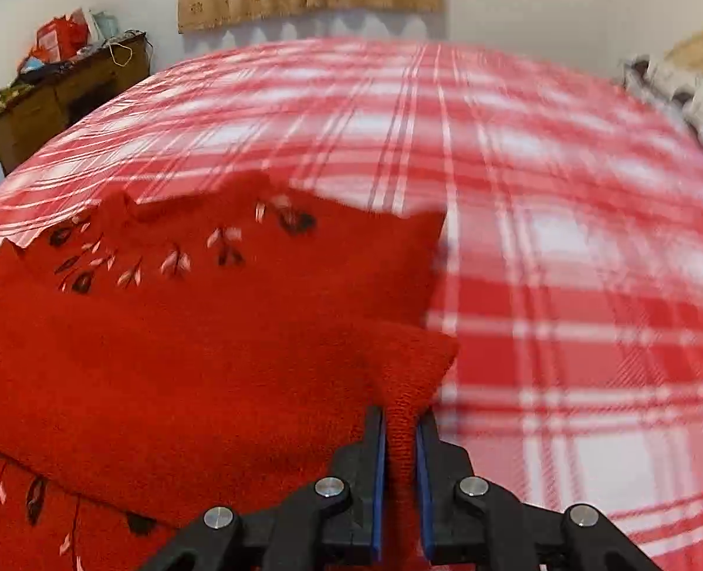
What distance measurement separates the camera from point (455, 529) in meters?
0.064

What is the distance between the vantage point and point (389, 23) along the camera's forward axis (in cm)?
152.5

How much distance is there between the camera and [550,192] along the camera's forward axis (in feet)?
0.863

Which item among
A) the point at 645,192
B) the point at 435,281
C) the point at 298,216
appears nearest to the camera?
the point at 435,281

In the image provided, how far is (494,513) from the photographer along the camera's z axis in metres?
0.063

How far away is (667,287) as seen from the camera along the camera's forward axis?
0.184 metres

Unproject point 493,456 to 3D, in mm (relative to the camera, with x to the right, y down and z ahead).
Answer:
(58, 70, 128)

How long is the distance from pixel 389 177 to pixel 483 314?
0.142 metres

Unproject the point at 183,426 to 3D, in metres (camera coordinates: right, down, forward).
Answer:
(-0.073, 0.057, 0.132)

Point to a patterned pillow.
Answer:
(691, 93)

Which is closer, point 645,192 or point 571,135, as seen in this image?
point 645,192

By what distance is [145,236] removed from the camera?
24.3 cm

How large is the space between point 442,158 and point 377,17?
5.877 feet

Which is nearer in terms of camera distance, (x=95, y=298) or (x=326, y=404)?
(x=326, y=404)

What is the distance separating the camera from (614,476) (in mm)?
109

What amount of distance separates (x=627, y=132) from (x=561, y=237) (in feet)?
1.289

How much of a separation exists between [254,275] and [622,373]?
0.210 meters

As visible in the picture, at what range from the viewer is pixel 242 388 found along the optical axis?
14.6 centimetres
